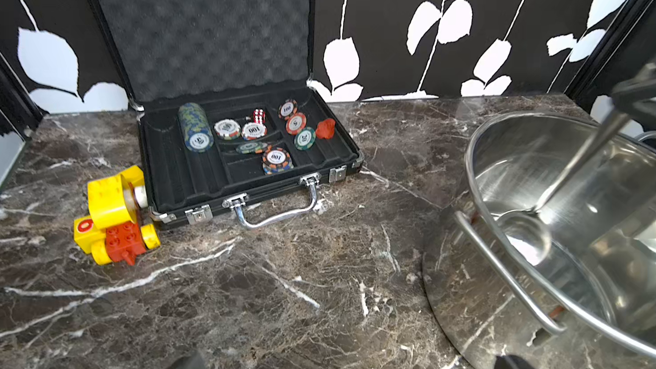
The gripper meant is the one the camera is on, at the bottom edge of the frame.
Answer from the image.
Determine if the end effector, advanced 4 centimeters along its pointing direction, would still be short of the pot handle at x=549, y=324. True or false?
True
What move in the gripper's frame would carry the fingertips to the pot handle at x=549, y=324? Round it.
14 centimeters to the right; 8 centimeters down; 9 centimeters forward
